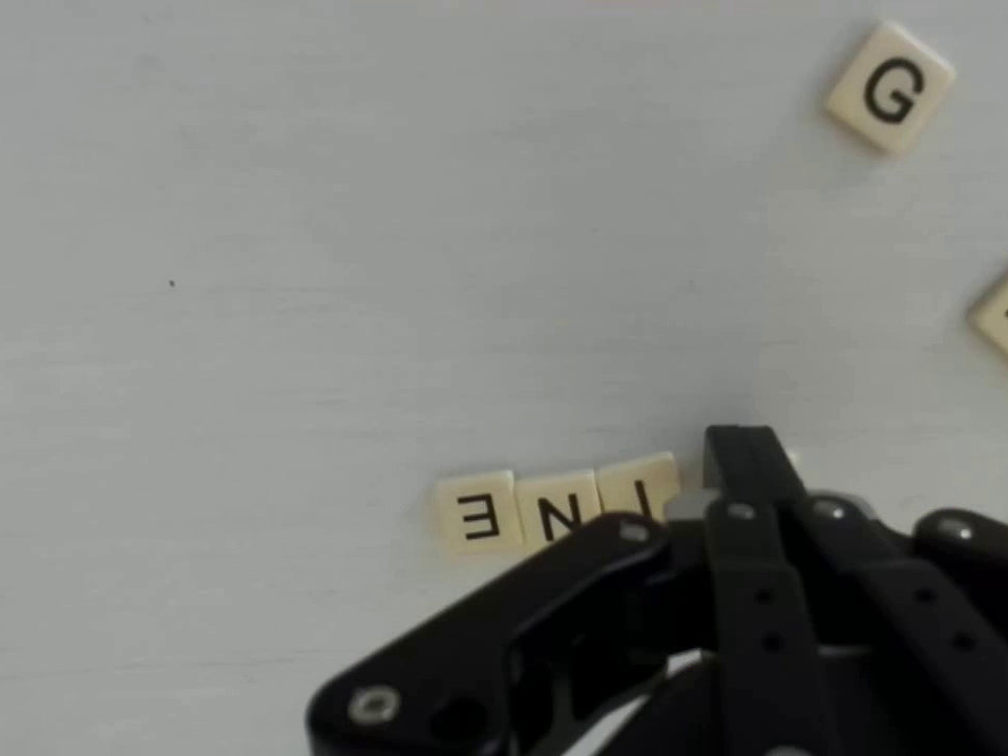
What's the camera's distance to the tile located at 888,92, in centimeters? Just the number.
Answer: 15
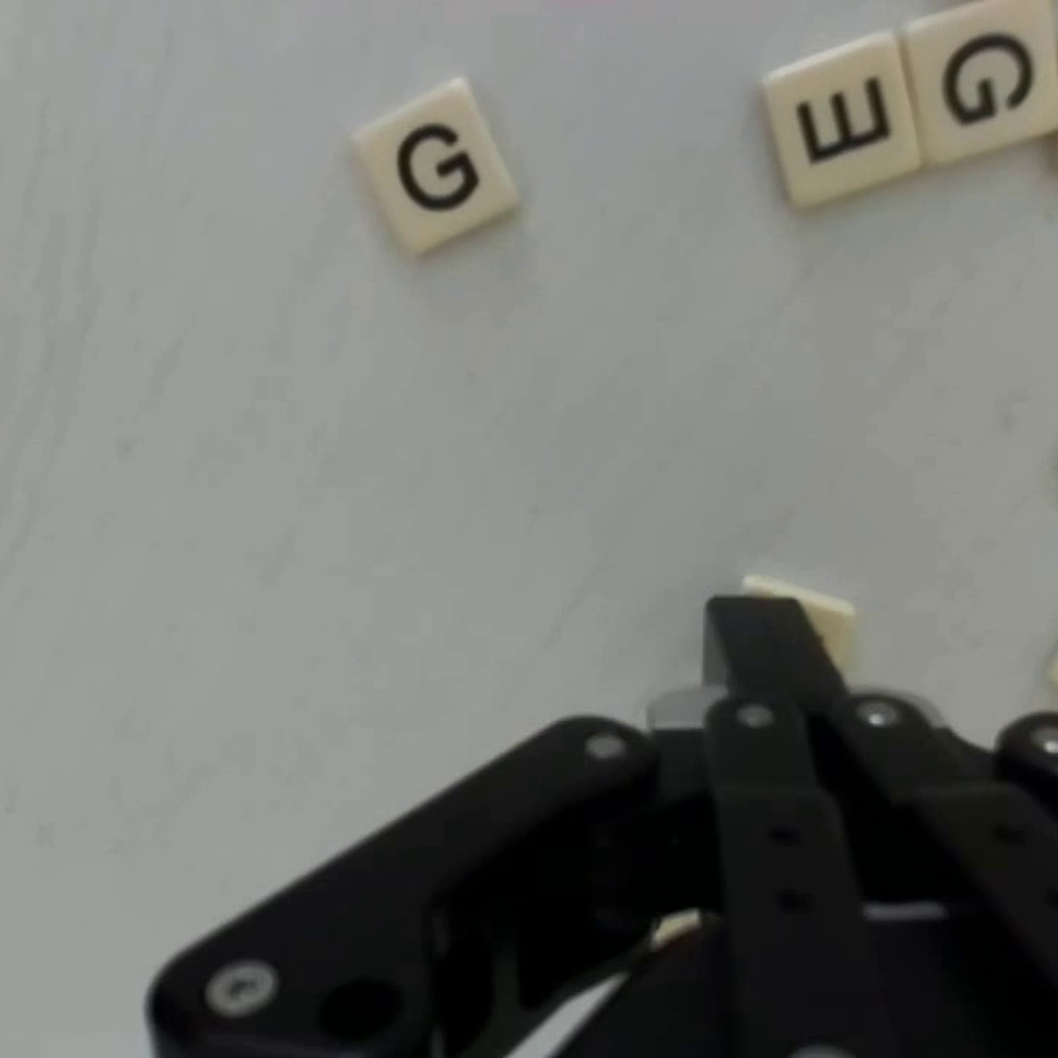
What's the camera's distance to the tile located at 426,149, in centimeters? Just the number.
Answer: 15
